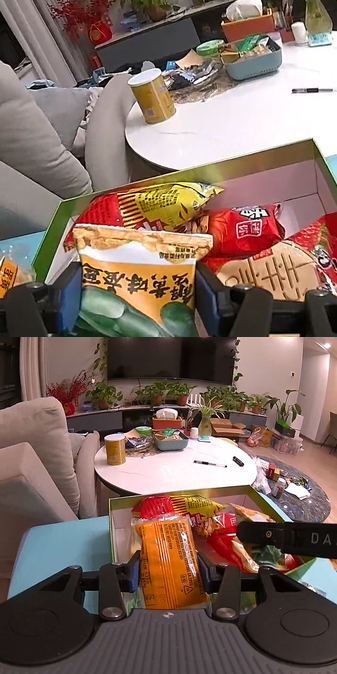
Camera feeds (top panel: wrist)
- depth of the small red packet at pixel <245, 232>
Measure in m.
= 0.256
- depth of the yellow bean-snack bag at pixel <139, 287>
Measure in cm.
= 12.6
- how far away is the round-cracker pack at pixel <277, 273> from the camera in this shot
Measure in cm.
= 21.2
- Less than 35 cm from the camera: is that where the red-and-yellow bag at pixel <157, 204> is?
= Yep
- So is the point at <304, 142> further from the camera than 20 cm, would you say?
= Yep
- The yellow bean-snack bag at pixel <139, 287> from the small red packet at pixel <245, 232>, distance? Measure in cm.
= 14.7
